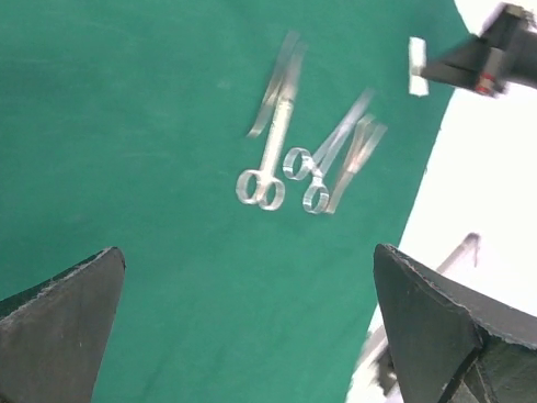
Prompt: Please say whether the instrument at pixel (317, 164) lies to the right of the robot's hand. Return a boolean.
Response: True

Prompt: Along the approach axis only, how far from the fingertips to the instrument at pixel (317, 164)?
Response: 20.7 centimeters.

